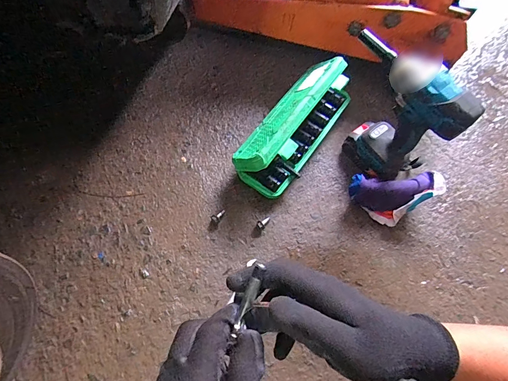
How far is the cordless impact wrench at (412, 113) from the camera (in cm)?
54.4
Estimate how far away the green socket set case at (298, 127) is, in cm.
61.4
